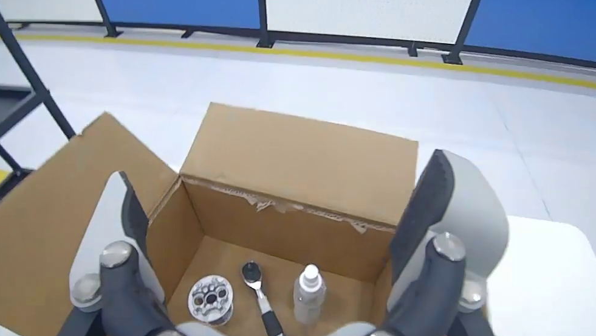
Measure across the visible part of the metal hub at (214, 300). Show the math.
Real span ≈ 5.8 cm
Opposite edges: (188, 300), (232, 300)
Apparent span = 232 - 188 = 44 px
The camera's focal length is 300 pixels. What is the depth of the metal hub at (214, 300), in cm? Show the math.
Depth = focal length * real span / apparent span = 300 * 5.8 / 44 = 39.5 cm
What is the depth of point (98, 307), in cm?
7.5
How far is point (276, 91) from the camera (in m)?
1.840
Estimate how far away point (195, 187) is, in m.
0.394
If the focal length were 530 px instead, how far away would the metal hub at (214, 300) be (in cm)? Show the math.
Depth = focal length * real span / apparent span = 530 * 5.8 / 44 = 69.9 cm
